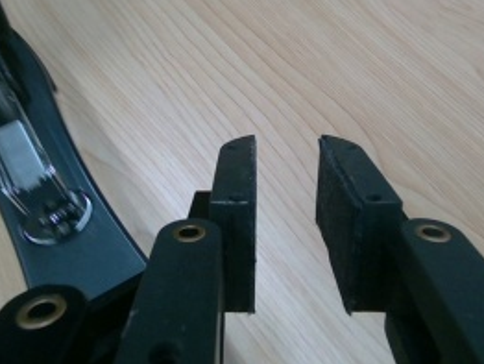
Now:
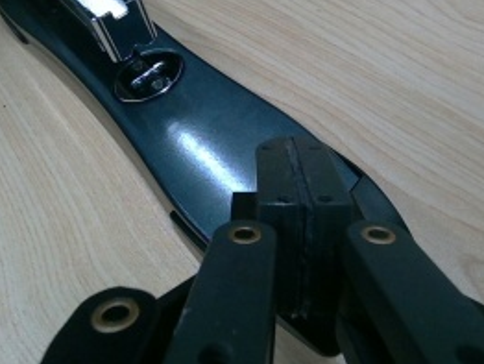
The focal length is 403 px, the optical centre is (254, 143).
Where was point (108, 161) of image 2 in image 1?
[8, 284]
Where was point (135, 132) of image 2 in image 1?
[32, 275]
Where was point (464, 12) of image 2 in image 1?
hidden
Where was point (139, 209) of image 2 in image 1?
hidden
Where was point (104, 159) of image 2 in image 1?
[5, 281]
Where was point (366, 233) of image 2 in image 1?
on the gripper
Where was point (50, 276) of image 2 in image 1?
out of view
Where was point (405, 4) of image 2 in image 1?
[302, 166]
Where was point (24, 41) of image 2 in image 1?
out of view
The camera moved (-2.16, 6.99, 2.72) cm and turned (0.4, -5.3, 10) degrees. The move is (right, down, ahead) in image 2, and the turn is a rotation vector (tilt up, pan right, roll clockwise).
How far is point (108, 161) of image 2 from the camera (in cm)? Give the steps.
In image 1: (8, 284)
Lens distortion: small
With the camera's turn undone = (8, 284) rotated by (-0.4, 5.3, -10) degrees = (82, 316)
Shift in y = 316 - 161 = 155 px
Pixels from centre = 316 - 143 = 173 px
Depth = (focal length * move down - pixels from centre * move ahead) / shift = (403 * 6.99 - 173 * 2.72) / 155 = (2816.97 - 470.56) / 155 = 2346.41 / 155 = 15.1 cm
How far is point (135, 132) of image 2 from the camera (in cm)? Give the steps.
In image 1: (32, 275)
Lens distortion: small
With the camera's turn undone = (32, 275) rotated by (-0.4, 5.3, -10) degrees = (103, 304)
Shift in y = 304 - 132 = 172 px
Pixels from centre = 304 - 143 = 161 px
Depth = (focal length * move down - pixels from centre * move ahead) / shift = (403 * 6.99 - 161 * 2.72) / 172 = (2816.97 - 437.92) / 172 = 2379.05 / 172 = 13.8 cm
